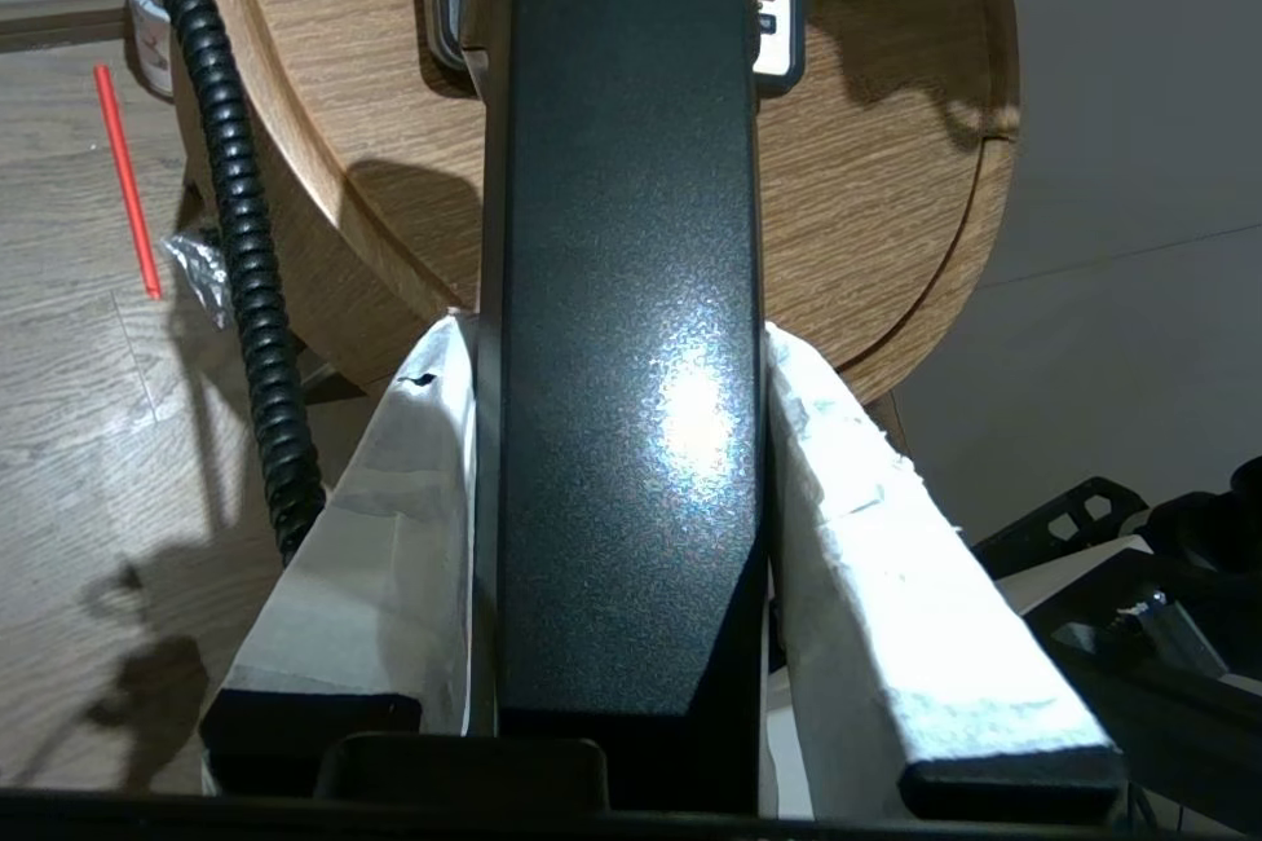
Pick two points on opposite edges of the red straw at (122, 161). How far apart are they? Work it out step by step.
Physical size ≈ 24.0 cm
Opposite edges: (100, 64), (154, 299)
Size in pixels = √((154 - 100)² + (299 - 64)²) = 241 px
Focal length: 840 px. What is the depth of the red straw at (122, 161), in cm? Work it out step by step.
Distance = focal length · physical size / size in pixels = 840 · 24.0 / 241 = 83.7 cm
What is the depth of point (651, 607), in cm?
9.1
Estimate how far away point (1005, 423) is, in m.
1.078
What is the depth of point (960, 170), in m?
0.424
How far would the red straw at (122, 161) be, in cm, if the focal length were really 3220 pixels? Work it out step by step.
Distance = focal length · physical size / size in pixels = 3220 · 24.0 / 241 = 320.7 cm
